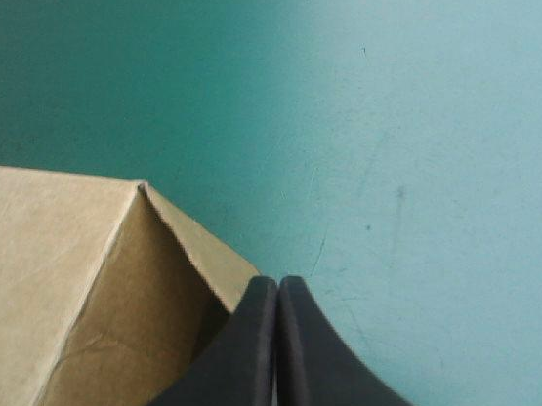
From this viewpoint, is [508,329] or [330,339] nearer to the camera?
[330,339]

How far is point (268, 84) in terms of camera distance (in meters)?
0.450

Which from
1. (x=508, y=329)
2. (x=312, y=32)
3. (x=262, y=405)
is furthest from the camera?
(x=312, y=32)

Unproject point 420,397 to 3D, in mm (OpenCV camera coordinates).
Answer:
(98, 128, 325)

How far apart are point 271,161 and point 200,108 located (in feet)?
0.305

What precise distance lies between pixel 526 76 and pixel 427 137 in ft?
0.322

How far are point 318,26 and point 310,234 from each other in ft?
0.701

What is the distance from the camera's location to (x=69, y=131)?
0.472m

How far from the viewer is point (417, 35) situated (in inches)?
17.24

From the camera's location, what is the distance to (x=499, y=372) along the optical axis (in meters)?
0.322

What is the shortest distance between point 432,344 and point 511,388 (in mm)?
53

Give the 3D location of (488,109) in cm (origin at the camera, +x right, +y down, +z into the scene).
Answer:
(17.9, -7.7, 39.6)

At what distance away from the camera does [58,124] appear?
1.569ft

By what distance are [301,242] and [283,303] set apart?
0.281 m

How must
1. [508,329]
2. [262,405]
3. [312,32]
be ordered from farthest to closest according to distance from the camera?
[312,32]
[508,329]
[262,405]

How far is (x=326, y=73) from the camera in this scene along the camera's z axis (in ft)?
1.450

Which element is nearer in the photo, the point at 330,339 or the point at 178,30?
the point at 330,339

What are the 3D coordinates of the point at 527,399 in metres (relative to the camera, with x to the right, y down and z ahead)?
(0.163, 0.124, 0.313)

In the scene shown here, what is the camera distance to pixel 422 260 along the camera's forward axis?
35.9 cm

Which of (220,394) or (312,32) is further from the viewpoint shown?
(312,32)

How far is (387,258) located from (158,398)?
31.2 cm

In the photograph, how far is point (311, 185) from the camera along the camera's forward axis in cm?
40.1

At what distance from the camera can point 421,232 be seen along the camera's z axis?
36.8 cm
